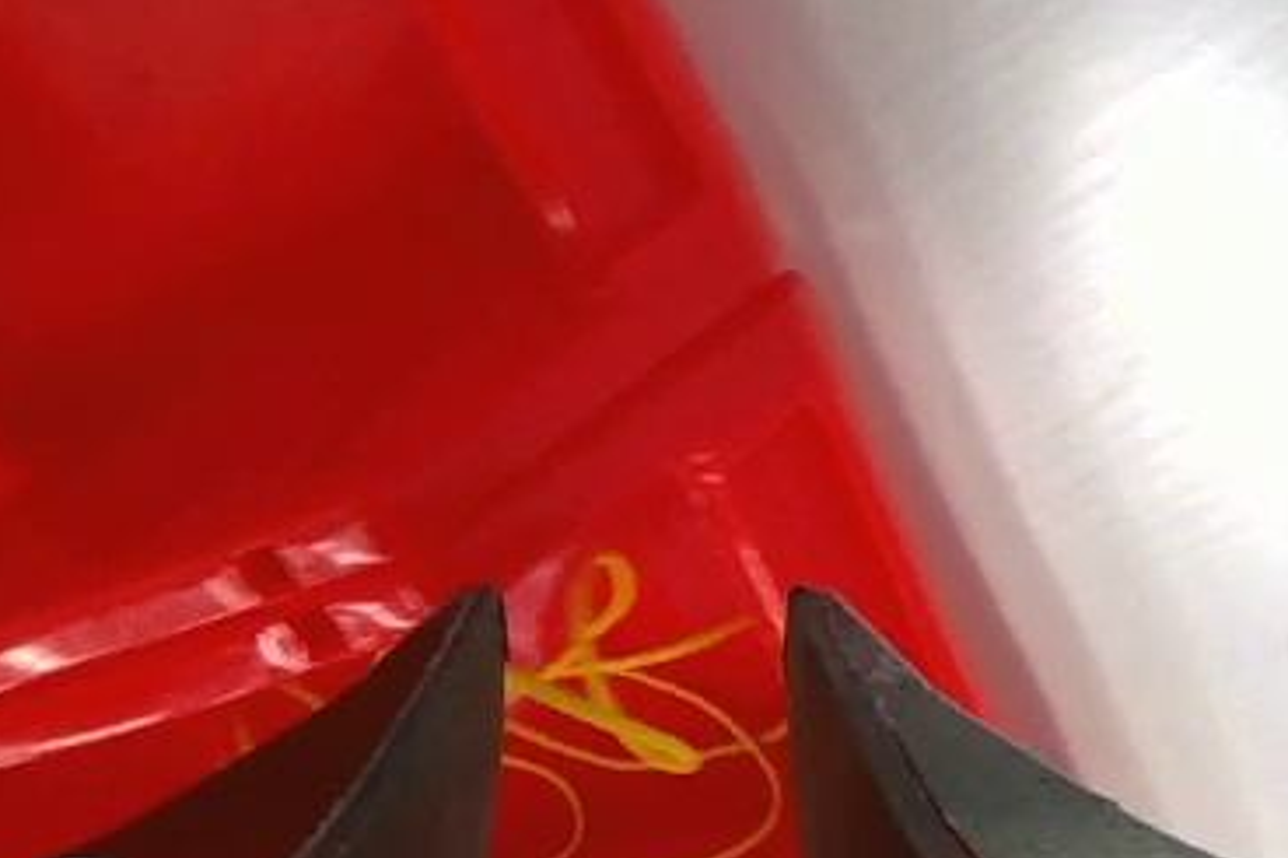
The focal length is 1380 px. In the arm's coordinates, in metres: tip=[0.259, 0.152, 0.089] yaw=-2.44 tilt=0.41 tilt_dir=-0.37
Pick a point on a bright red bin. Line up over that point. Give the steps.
Bright red bin: pixel (145, 225)
Spot straight below the gripper: (691, 481)
Error right in the image ≈ -0.102 m
Error up in the image ≈ 0.009 m
Image right, in the arm's axes = (cos(yaw), sin(yaw)) = (cos(-2.44), sin(-2.44)) = (-0.764, -0.645)
Image up, in the arm's axes = (-sin(yaw), cos(yaw)) = (0.645, -0.764)
Move = error right · image right + error up · image up = -0.102 · (-0.764, -0.645) + 0.009 · (0.645, -0.764) = (0.084, 0.059) m
New position = tip + move = (0.259, 0.152) + (0.084, 0.059) = (0.343, 0.211) m
Distance to move = √(0.084² + 0.059²) = 0.103 m
Lined up before the move (within 0.02 m)? 0.103 ≥ 0.02, so no
